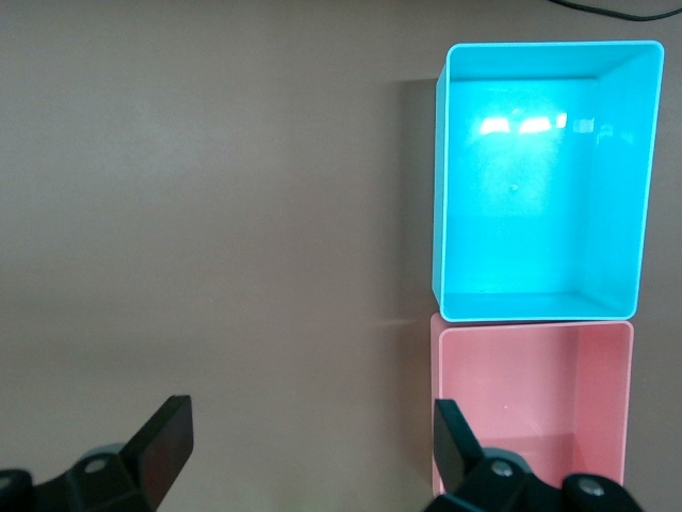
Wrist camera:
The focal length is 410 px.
measured depth of the spot at (419,342): 61 cm
measured depth of the spot at (133,232): 59 cm
depth of the spot at (340,240): 59 cm
depth at the spot at (155,410): 63 cm
farther from lens, the spot at (539,434) or the spot at (650,131): the spot at (539,434)
the spot at (292,187) distance from lens: 58 cm
